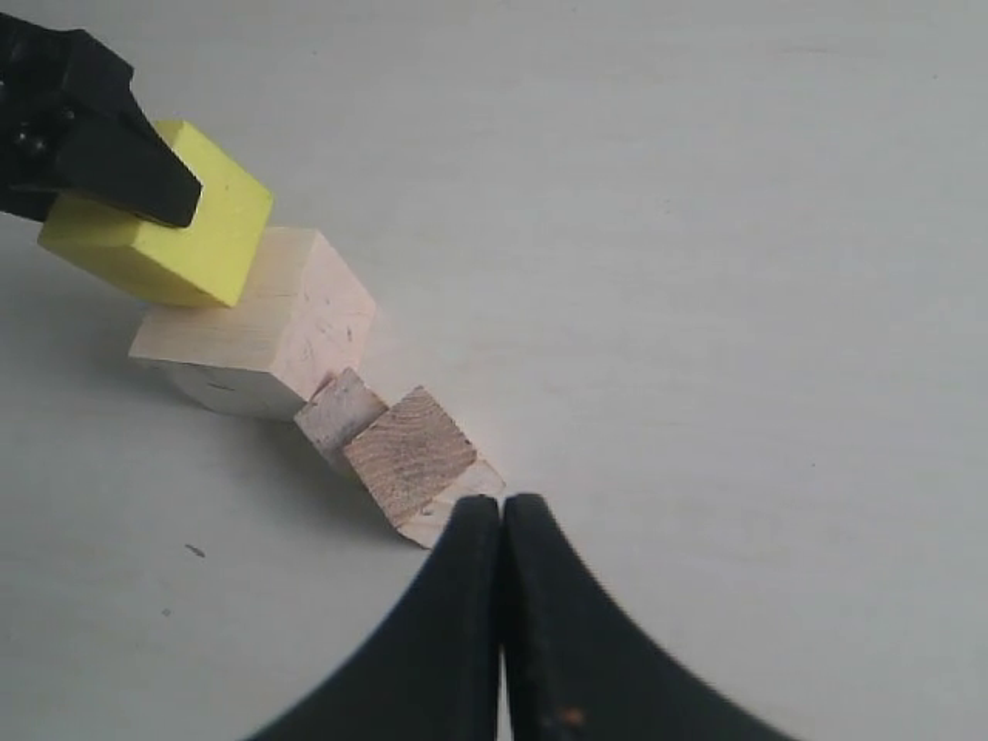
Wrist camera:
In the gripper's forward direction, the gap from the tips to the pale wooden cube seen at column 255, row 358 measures 22.9 centimetres.
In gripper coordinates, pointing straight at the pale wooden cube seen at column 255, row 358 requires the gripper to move down.
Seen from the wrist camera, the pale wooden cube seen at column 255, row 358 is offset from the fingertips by 10.8 centimetres to the left.
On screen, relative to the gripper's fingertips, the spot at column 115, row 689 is lower.
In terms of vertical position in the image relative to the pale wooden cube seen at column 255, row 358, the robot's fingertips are further down.
